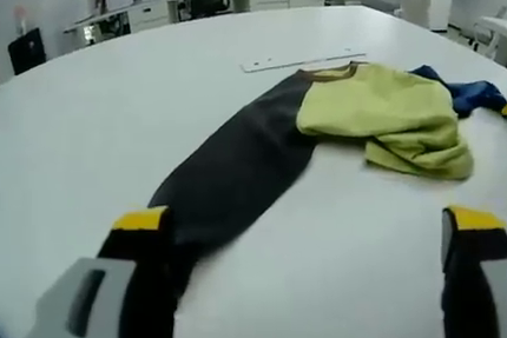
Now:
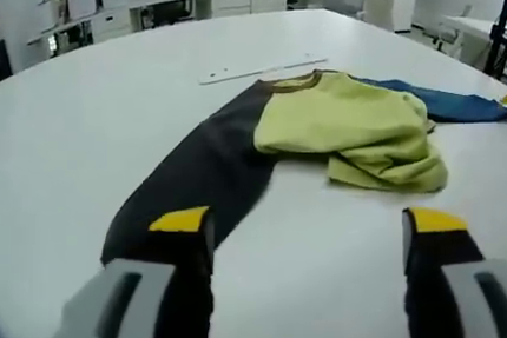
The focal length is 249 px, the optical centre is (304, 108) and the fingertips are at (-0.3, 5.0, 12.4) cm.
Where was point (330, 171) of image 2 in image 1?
[367, 154]
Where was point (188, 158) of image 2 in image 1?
[232, 138]
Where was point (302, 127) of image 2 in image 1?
[341, 113]
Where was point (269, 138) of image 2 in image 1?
[310, 121]
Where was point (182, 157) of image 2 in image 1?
[226, 137]
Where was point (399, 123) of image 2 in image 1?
[433, 112]
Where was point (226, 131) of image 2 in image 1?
[271, 114]
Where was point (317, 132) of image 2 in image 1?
[355, 118]
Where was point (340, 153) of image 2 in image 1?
[376, 138]
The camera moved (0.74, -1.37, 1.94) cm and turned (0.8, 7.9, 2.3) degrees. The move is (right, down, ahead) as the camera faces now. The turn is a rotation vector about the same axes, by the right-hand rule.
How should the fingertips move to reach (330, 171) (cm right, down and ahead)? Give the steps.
In image 1: (367, 154)
Lens distortion: small
Corrected for the turn = (367, 154) rotated by (-0.8, -7.9, -2.3) degrees = (333, 155)
Shift in y = 155 − 171 = -16 px
Pixels from centre = 155 − 108 = 47 px
Depth = (focal length × move down − pixels from centre × move ahead) ÷ shift = (249 × (-1.37) − 47 × 1.94) ÷ (-16) = (-341.13 − 91.18) ÷ (-16) = -432.31 ÷ (-16) = 27.0 cm
Right of the camera ≈ 2.9 cm
Down from the camera ≈ 7.1 cm
Offset = (right, down, depth) − fingertips = (2.9, 7.1, 27.0) − (-0.3, 5.0, 12.4) = (3.2, 2.1, 14.6) cm
Between the fingers? no
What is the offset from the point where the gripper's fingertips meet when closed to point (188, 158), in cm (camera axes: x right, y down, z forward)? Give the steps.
In image 1: (232, 138)
Lens distortion: too large to triangulate
Estimated depth ≈ 27.0 cm
Right of the camera ≈ -13.9 cm
Down from the camera ≈ 6.0 cm
Offset = (right, down, depth) − fingertips = (-13.9, 6.0, 27.0) − (-0.3, 5.0, 12.4) = (-13.6, 1.0, 14.6) cm
Between the fingers? no
